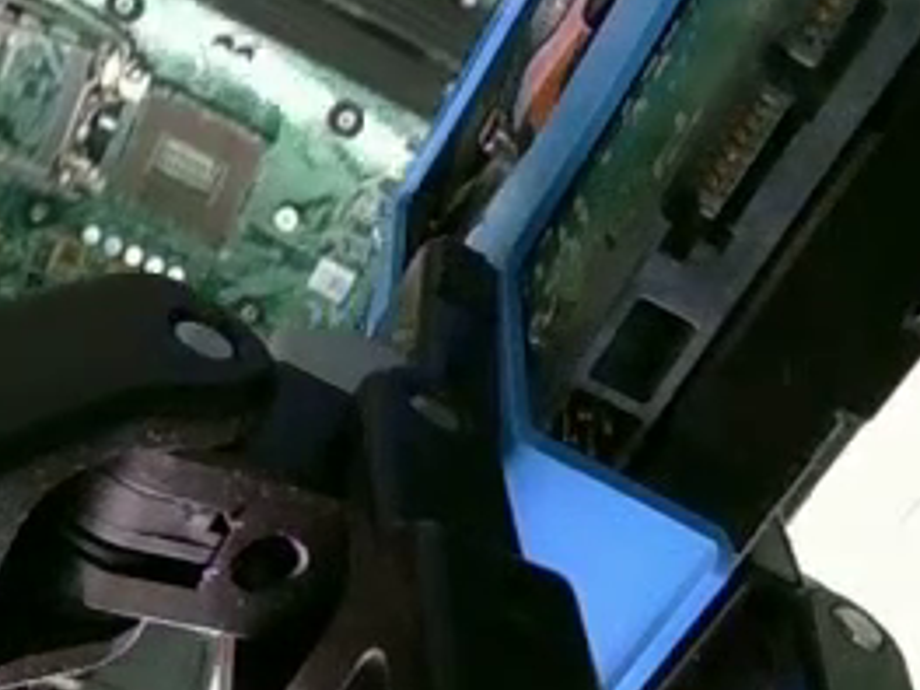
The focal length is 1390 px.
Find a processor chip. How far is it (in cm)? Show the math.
Location: (190, 162)
Edge pixels: (132, 137), (247, 195)
Size in the image = √((247 − 132)² + (195 − 137)²) = 129 px
Real size ≈ 4.0 cm
Depth = focal length × real size ÷ size in the image = 1390 × 4.0 ÷ 129 = 43.1 cm
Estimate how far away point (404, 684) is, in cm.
8.8
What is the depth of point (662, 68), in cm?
14.1
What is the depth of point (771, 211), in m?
0.126
